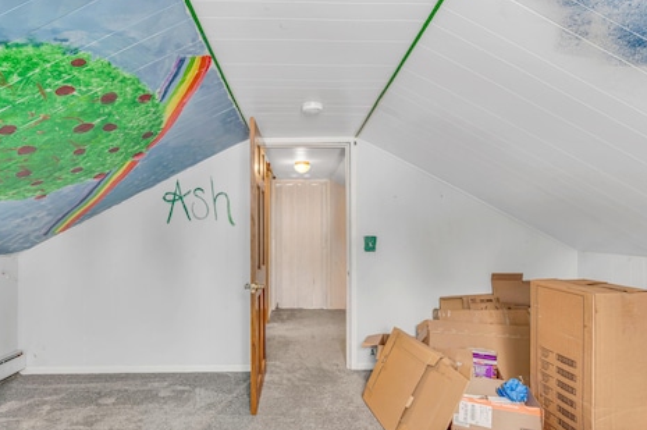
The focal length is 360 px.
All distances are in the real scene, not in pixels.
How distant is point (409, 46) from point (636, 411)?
1881 mm

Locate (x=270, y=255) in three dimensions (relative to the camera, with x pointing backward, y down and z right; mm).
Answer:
(-5356, 630, -807)

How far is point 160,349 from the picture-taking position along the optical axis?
120 inches

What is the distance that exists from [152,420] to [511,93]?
2707 millimetres

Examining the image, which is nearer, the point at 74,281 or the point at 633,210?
the point at 633,210

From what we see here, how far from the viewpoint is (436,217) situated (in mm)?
3145

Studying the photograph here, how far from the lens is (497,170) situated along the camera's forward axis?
2.33 meters

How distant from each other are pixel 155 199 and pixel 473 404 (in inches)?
111

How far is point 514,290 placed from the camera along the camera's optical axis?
9.90ft

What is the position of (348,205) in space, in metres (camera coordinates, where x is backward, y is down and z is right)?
(-3.12, -0.07, 0.22)

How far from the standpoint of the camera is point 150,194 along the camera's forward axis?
122 inches

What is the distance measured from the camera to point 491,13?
126cm

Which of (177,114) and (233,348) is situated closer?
(177,114)

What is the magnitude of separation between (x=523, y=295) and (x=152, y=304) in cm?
319

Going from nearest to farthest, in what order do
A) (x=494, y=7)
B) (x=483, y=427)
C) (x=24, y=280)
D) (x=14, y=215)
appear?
(x=494, y=7) → (x=483, y=427) → (x=14, y=215) → (x=24, y=280)

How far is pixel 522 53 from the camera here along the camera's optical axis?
1.32 meters

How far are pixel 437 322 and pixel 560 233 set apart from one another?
1.24m

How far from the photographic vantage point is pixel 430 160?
9.21 ft

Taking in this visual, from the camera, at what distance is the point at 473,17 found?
4.33ft

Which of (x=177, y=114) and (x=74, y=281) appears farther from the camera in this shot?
(x=74, y=281)

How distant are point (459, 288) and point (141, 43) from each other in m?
2.85

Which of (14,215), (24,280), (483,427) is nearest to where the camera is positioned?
(483,427)

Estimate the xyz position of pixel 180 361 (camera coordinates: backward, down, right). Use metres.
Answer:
(-3.05, 1.30, -1.27)
